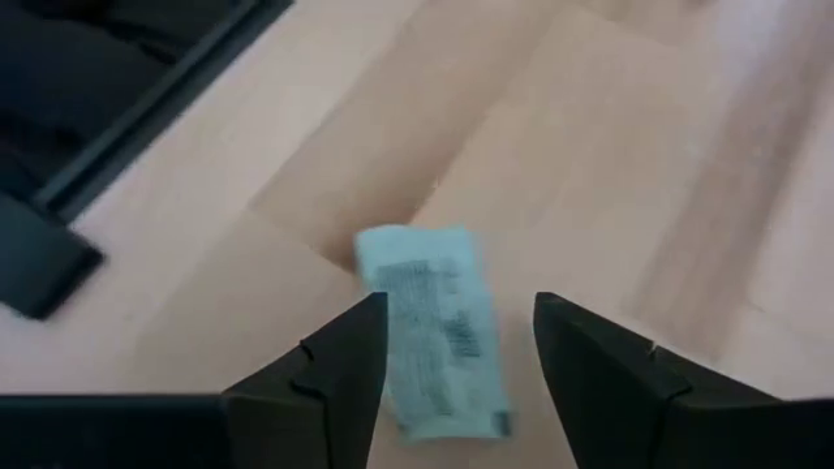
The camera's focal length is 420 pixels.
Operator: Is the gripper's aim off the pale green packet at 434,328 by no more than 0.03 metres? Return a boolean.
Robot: True
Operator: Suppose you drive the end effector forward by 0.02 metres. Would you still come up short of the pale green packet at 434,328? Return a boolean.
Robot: False
